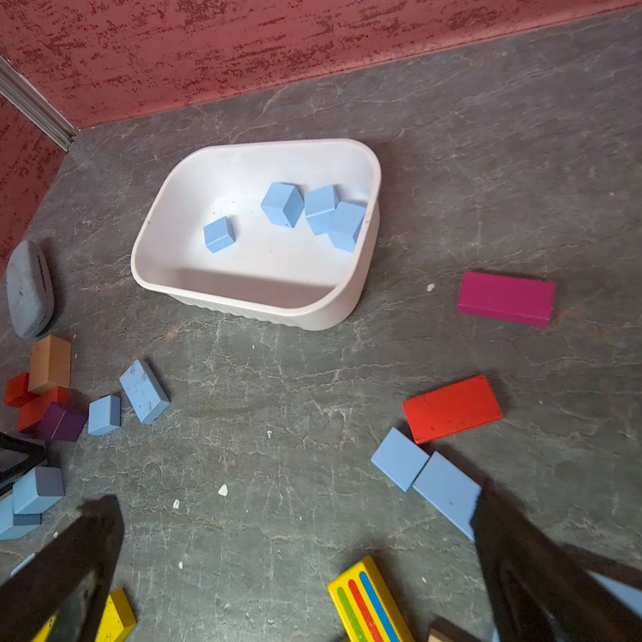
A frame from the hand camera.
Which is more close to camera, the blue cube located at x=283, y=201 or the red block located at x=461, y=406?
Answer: The red block, it seems.
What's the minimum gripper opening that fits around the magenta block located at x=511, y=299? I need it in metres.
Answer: 0.032m or so.
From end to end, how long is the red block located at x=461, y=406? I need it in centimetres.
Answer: I'd guess 6.0cm.
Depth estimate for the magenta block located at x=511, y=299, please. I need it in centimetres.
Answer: Maybe 26.7cm.
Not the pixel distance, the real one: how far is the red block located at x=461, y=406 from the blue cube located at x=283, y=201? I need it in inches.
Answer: They're about 9.4in apart.
